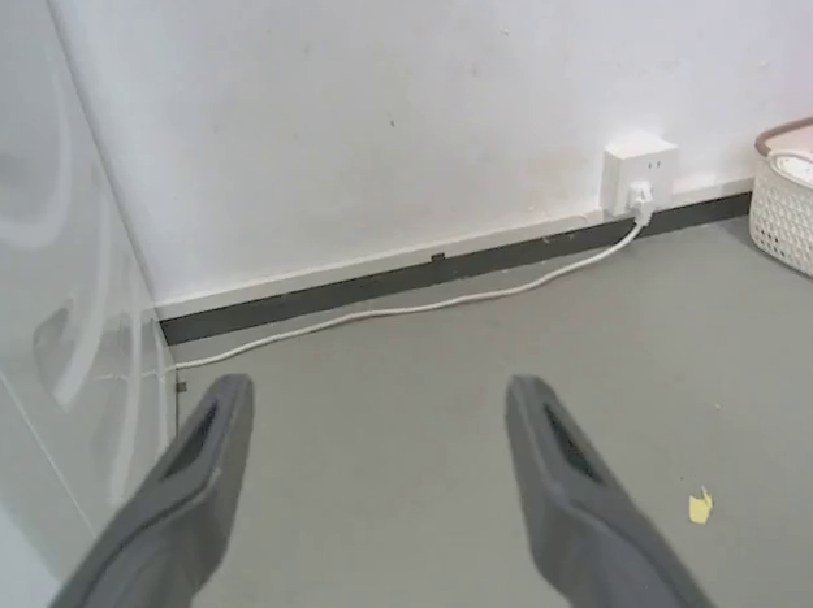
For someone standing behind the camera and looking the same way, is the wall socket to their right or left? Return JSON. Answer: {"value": "right"}
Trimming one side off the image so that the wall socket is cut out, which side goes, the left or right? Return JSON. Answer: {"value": "right"}
